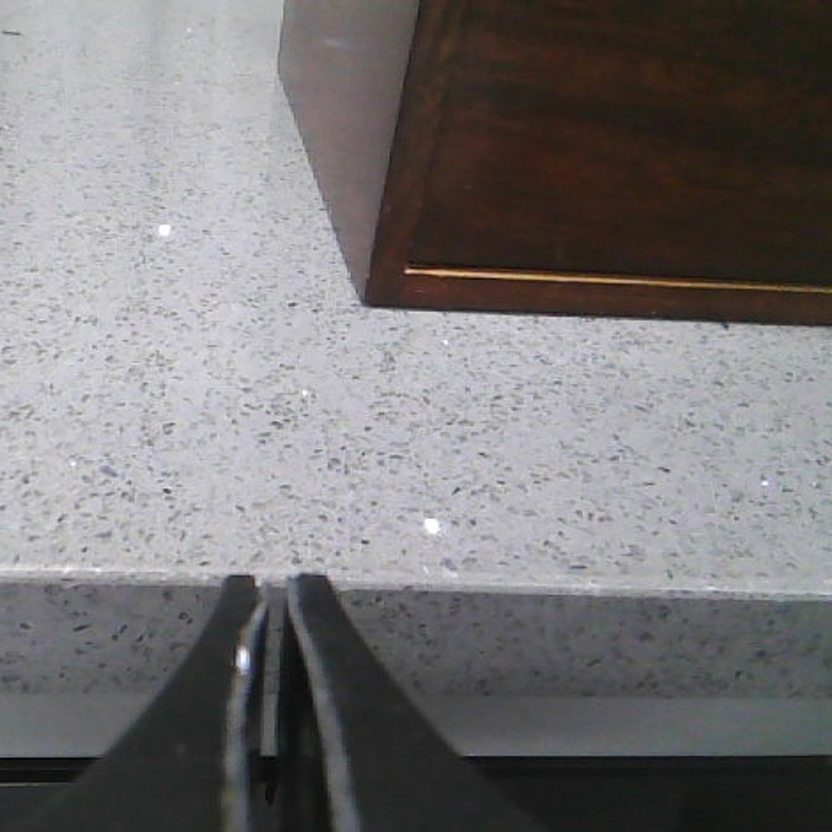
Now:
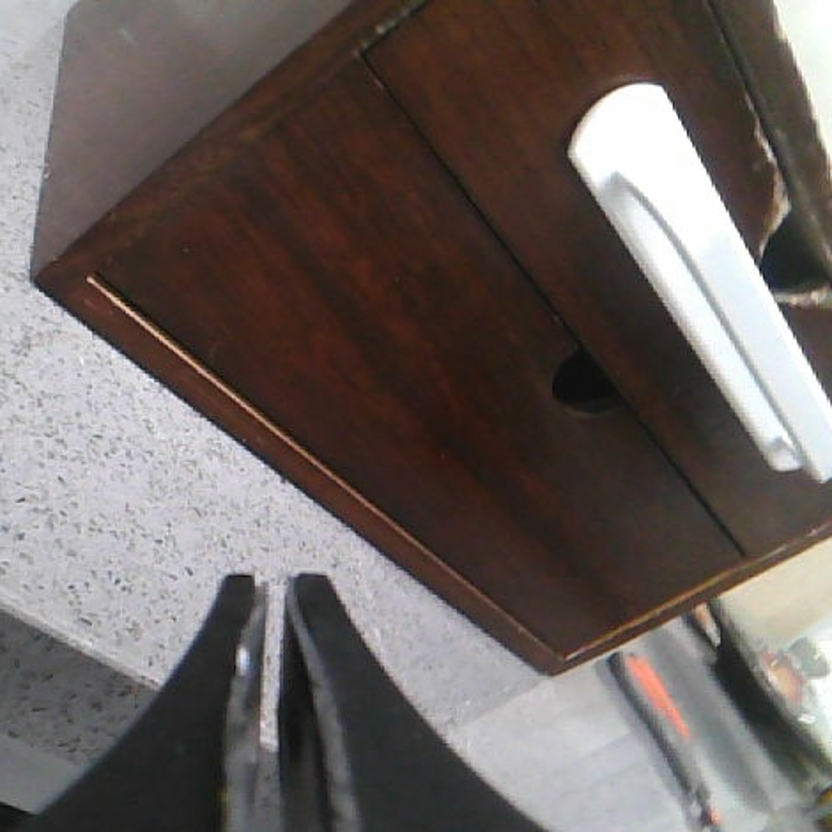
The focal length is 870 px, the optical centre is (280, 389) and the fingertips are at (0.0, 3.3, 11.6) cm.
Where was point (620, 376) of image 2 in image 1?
out of view
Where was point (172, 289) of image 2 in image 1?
[482, 228]
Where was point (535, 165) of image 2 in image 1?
out of view
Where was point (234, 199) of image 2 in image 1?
[478, 111]
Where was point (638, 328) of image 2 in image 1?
out of view
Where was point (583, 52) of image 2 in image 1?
out of view
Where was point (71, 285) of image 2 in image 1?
[397, 286]
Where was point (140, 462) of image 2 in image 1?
[553, 397]
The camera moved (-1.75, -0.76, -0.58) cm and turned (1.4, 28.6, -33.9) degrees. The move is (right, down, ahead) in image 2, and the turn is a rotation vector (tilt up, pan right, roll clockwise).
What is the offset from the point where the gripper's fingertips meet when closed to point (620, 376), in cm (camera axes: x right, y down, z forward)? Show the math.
Same point in image 1: out of view, so can't triangulate
Estimated depth ≈ 31.5 cm
Right of the camera = (x - centre x) * depth / focal length = (620 - 280) * 31.5 / 870 = 12.3 cm
Down from the camera = (y - centre y) * depth / focal length = (376 - 389) * 31.5 / 870 = -0.5 cm
From the fingertips = (right, down, depth) - fingertips = (12.3, -0.5, 31.5) - (0.0, 3.3, 11.6) = (12.3, -3.8, 19.9) cm
Between the fingers? no
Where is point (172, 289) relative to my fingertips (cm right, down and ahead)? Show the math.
Same point in image 1: (482, 228)
Lens distortion: small
Corrected for the turn = (482, 228) rotated by (-1.4, -28.6, 33.9) degrees = (114, 263)
Disparity in x = 114 - 172 = -58 px
Pixels from centre = 114 - 280 = -166 px
Depth = (focal length * move right - pixels from centre * move ahead) / disparity = (870 * (-1.75) - (-166) * (-0.58)) / (-58) = (-1522.5 - 96.28) / (-58) = -1618.78 / (-58) = 27.9 cm
Right of the camera = (x - centre x) * depth / focal length = (172 - 280) * 27.9 / 870 = -3.5 cm
Down from the camera = (y - centre y) * depth / focal length = (289 - 389) * 27.9 / 870 = -3.2 cm
From the fingertips = (right, down, depth) - fingertips = (-3.5, -3.2, 27.9) - (0.0, 3.3, 11.6) = (-3.5, -6.5, 16.3) cm
Between the fingers? no
